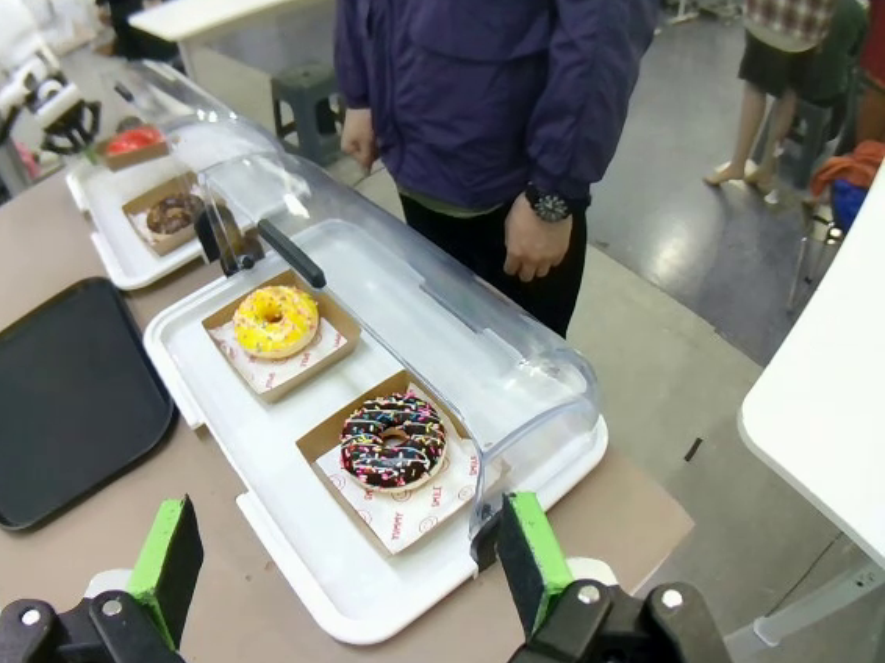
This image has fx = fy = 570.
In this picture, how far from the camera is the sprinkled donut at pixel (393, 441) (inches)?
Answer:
19.1in
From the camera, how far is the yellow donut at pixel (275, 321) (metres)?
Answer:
0.628m
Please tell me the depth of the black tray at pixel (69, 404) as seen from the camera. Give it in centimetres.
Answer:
60.5cm
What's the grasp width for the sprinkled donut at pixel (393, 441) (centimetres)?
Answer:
9.0cm
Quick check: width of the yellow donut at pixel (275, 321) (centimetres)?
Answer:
9.4cm
